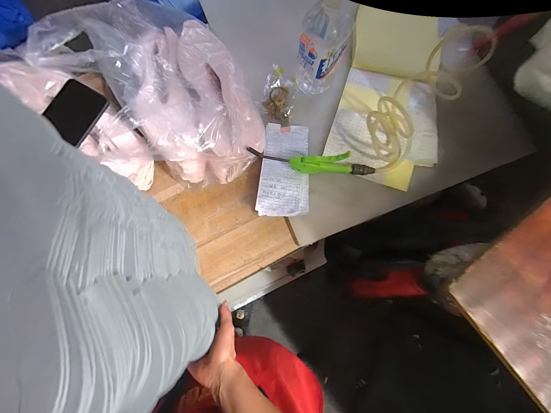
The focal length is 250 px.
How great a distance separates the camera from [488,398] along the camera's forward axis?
1.024 metres

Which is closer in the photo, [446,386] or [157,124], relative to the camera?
[157,124]

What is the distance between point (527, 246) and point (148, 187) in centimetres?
64.3

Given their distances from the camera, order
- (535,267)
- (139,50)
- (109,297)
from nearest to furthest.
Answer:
(109,297) < (535,267) < (139,50)

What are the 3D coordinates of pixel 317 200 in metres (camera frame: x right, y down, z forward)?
(0.094, -0.013, 0.566)

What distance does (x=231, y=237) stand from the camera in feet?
1.757

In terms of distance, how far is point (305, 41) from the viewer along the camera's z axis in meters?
0.448

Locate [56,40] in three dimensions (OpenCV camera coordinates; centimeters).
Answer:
(-38.2, -28.9, 44.2)

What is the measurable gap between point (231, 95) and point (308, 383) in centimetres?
71.2

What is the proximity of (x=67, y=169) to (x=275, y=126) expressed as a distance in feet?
1.346

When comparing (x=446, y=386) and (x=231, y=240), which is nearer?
(x=231, y=240)

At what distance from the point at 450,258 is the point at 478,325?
0.088 metres

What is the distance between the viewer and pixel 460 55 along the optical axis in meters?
0.605

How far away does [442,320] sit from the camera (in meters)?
1.190

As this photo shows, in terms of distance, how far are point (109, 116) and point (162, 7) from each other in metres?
0.242

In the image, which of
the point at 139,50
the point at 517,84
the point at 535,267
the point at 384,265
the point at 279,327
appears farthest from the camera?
the point at 279,327

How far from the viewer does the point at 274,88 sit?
0.556m

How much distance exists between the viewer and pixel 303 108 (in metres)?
0.587

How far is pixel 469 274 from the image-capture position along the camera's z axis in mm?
332

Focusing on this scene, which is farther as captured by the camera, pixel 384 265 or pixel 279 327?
pixel 279 327

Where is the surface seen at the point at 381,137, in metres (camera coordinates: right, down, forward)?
(0.230, -0.150, 0.551)

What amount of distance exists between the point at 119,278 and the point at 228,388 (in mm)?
246

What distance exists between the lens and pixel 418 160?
0.543m
